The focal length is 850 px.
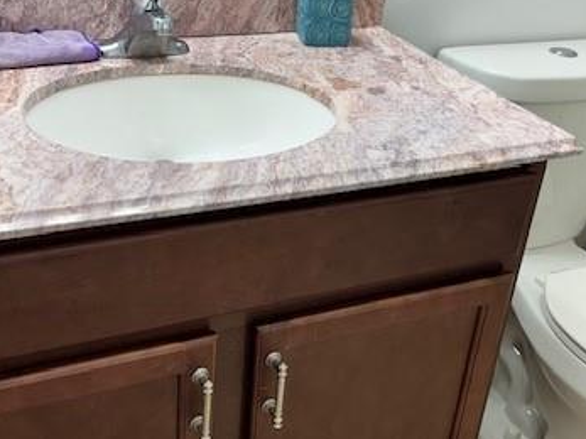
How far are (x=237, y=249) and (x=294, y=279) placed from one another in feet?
0.31

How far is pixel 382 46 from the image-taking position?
1.38 meters

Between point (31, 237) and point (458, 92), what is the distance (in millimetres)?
643

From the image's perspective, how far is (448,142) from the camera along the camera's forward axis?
1046 mm

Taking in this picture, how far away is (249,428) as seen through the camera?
1105mm

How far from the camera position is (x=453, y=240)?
43.2 inches

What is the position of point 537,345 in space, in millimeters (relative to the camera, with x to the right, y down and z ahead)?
(442, 227, 1527)

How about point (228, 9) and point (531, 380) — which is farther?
point (531, 380)

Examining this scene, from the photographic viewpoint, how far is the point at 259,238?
3.14 feet

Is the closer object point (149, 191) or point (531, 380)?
point (149, 191)

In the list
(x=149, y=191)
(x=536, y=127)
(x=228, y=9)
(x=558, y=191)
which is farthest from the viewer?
(x=558, y=191)

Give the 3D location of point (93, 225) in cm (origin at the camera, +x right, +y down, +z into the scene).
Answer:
(-20, 1, 85)

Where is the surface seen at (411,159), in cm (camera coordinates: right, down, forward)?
(14, -7, 100)

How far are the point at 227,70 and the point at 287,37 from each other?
177 millimetres

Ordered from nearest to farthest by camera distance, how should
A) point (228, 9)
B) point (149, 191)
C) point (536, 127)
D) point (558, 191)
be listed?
point (149, 191) < point (536, 127) < point (228, 9) < point (558, 191)

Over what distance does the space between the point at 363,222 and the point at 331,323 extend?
0.14 metres

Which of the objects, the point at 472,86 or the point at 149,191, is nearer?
the point at 149,191

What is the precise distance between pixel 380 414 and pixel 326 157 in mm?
421

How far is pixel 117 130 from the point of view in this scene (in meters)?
1.20

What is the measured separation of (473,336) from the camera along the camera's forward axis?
1.21m

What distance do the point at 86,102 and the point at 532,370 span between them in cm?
103

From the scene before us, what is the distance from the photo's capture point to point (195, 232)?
0.91 meters

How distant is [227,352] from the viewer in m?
1.03
